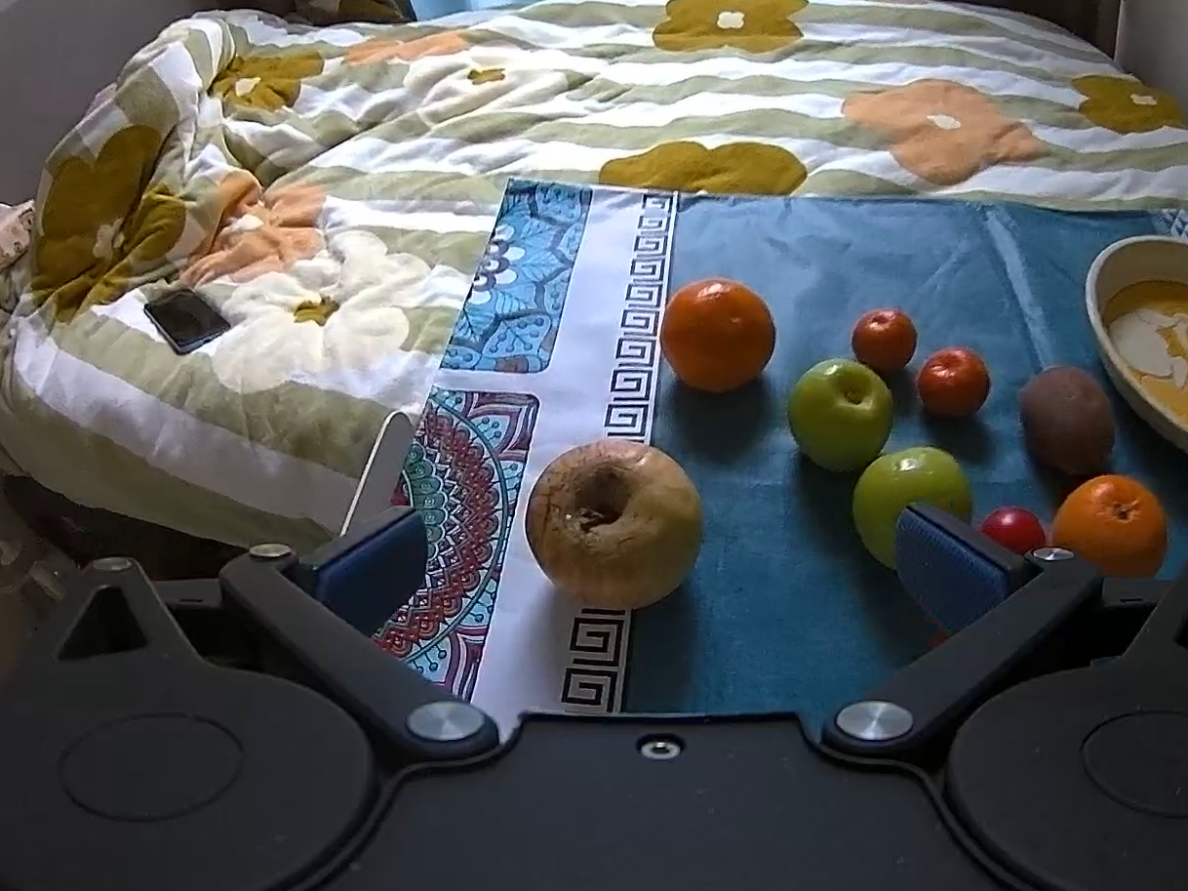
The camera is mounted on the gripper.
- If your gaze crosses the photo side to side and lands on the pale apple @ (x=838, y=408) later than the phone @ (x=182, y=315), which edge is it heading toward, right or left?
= right
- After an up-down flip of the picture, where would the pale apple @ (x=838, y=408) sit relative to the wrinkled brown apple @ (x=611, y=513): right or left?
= right
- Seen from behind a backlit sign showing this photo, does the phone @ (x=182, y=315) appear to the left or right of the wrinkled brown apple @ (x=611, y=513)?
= right
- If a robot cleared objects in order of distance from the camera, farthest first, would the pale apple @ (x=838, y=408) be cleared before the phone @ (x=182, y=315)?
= no
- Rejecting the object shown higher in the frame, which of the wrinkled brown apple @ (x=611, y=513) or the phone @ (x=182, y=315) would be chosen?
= the wrinkled brown apple
